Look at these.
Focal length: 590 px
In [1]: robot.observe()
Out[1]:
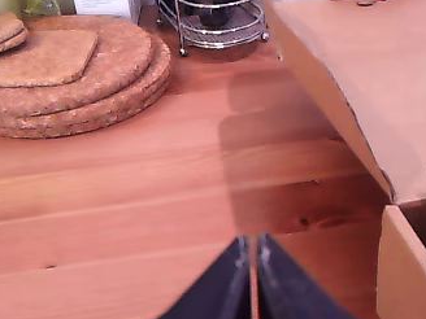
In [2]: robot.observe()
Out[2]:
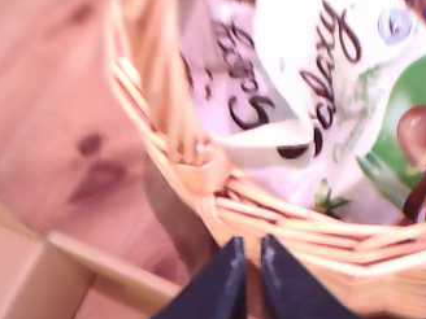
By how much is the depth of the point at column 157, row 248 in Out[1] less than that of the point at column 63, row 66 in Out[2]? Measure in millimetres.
91 millimeters
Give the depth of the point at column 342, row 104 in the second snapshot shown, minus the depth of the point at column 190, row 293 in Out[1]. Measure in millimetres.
124 millimeters
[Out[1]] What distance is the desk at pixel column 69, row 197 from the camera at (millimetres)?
approximately 353 millimeters
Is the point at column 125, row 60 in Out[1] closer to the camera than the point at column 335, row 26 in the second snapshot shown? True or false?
false
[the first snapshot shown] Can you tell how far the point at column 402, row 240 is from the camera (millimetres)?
approximately 229 millimeters
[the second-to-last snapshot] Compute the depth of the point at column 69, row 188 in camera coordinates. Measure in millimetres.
approximately 361 millimeters
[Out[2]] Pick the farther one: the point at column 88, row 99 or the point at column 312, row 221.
the point at column 88, row 99
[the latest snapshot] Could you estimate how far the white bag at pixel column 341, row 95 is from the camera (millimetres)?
approximately 228 millimeters
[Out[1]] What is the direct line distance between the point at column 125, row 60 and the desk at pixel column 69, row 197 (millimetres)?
approximately 146 millimeters
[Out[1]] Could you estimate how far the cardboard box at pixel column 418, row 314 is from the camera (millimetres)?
approximately 227 millimeters
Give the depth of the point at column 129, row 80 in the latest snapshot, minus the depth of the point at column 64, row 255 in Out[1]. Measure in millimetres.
-68 millimeters
